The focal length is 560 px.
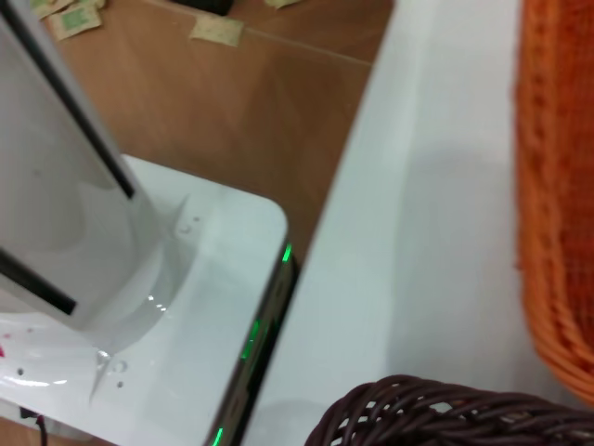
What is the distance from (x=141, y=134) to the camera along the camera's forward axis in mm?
663

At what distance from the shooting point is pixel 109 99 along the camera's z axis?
26.81 inches

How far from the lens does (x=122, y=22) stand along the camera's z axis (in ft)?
2.367

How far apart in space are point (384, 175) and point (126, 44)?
50.1 centimetres

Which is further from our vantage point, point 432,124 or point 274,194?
point 274,194

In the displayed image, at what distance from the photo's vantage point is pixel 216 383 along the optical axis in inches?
13.22

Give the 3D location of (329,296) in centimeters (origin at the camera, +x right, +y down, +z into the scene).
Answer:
(1.5, 4.0, 30.9)

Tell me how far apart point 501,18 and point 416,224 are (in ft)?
0.537

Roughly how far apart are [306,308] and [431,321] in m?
0.067

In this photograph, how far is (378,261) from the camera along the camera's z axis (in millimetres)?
316

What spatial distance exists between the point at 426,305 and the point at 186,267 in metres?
0.155

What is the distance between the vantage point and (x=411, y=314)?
304mm

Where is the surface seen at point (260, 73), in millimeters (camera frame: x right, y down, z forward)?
(-53, -185, 692)

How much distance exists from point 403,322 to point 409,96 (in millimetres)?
146

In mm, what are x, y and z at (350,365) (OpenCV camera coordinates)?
(25, 74, 294)

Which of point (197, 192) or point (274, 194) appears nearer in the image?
point (197, 192)

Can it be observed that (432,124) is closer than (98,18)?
Yes

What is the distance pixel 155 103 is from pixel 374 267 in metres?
0.456

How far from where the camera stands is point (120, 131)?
0.666 meters

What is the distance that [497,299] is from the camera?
306 millimetres

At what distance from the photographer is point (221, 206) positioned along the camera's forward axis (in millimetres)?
382
